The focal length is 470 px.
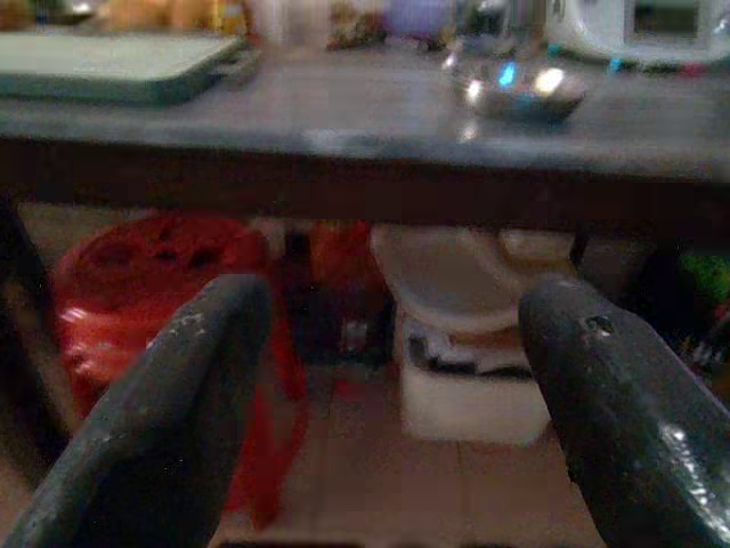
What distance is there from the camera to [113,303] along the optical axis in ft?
1.909

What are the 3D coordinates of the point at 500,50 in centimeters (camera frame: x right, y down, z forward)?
(21.7, -36.9, 76.5)

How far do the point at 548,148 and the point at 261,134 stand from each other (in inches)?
9.19

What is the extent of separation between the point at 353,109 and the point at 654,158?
261mm

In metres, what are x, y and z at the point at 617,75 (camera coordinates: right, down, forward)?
(0.360, -0.287, 0.667)

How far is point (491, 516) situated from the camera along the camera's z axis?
0.853 metres

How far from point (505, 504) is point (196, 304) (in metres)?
0.945

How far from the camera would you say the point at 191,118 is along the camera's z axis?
38.7 cm

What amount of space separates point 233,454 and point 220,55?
536 mm

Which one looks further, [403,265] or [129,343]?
[403,265]

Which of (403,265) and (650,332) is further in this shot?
(403,265)

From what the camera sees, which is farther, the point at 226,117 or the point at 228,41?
the point at 228,41

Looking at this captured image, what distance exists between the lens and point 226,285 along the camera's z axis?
8.9 centimetres

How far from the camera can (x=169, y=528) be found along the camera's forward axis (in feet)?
0.200

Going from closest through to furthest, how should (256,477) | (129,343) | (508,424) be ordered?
1. (129,343)
2. (256,477)
3. (508,424)

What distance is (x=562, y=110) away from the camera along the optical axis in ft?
1.377

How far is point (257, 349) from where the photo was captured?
9.2cm

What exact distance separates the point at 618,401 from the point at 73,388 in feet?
2.521

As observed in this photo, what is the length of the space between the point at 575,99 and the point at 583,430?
16.44 inches

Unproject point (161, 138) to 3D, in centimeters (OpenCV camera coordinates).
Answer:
(-17.2, -11.1, 37.9)

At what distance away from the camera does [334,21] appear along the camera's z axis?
0.701 meters

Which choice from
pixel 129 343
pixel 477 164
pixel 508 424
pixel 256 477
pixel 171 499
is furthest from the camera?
pixel 508 424

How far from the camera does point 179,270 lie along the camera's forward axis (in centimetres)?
61.6
